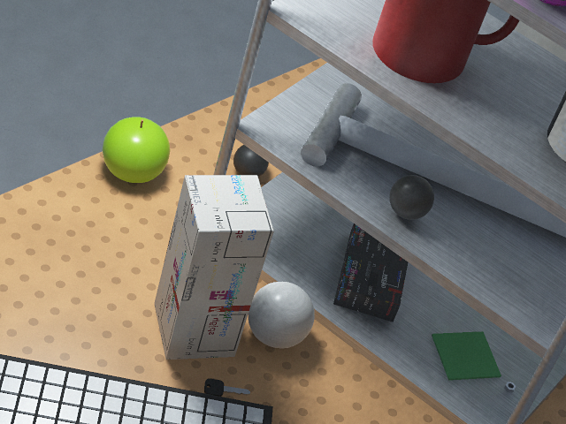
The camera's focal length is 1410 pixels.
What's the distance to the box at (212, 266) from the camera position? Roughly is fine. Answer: approximately 1.3 meters
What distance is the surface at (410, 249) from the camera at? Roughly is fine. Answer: approximately 1.3 meters
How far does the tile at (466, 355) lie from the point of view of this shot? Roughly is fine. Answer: approximately 1.4 meters
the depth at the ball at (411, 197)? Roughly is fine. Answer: approximately 1.3 meters
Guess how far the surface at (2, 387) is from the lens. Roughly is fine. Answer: approximately 1.3 meters
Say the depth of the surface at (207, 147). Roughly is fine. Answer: approximately 1.6 meters
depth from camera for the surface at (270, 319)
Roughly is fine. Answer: approximately 1.4 meters
